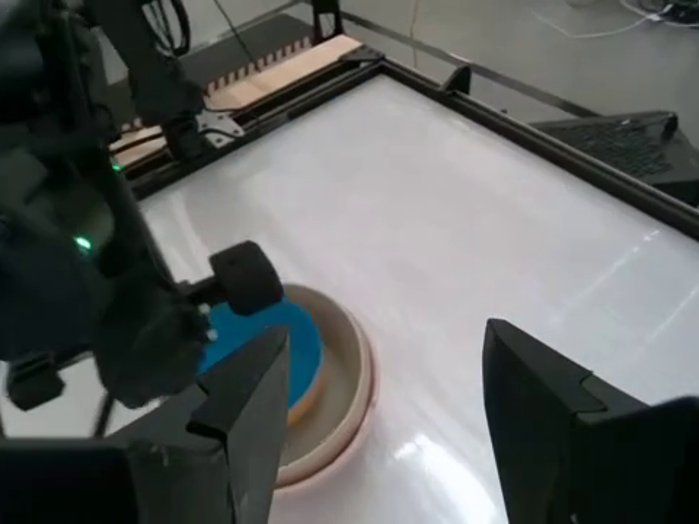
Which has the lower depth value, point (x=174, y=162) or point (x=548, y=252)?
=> Point (x=548, y=252)
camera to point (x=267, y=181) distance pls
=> Roughly 68.7 centimeters
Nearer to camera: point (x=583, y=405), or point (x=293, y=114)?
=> Point (x=583, y=405)
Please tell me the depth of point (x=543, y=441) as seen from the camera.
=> Roughly 7.3 centimeters
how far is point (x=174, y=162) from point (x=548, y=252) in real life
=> Roughly 52.9 centimeters
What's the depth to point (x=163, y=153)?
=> Roughly 70.3 centimeters
